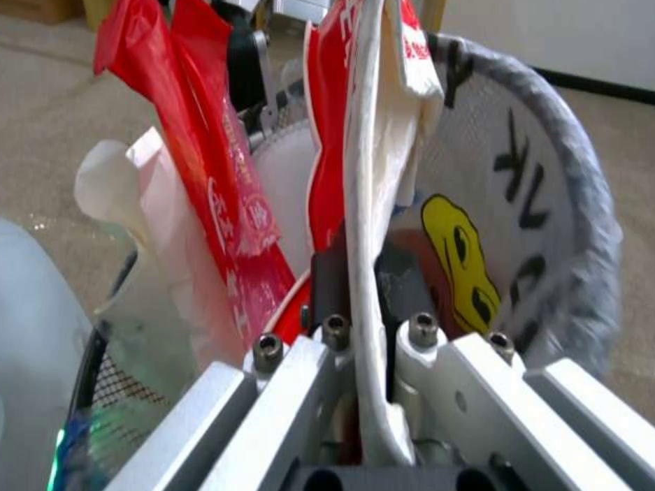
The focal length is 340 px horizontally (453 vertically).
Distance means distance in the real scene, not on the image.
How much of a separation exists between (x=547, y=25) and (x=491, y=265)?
74.08 inches

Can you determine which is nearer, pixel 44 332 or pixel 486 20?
pixel 44 332

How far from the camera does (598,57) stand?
64.30 inches

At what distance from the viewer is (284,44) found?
154.1 cm

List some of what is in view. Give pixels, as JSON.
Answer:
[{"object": "white slipper", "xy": [372, 223]}]

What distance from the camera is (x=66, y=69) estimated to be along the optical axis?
116.4cm

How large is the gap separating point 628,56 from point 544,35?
1.293 ft

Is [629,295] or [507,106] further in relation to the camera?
[629,295]

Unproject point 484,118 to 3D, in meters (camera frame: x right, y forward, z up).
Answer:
(0.081, 0.176, 0.049)

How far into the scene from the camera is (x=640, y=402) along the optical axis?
0.57m

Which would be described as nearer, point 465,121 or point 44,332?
point 465,121

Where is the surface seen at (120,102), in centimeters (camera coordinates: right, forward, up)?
(-64.9, 106.0, 33.7)

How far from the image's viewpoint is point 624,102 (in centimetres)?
160.9

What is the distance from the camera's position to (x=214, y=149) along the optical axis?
17.1cm

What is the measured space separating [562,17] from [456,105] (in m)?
1.89

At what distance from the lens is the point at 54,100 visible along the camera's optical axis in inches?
40.32

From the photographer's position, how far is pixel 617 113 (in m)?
1.50

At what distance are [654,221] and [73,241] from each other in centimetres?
145.0
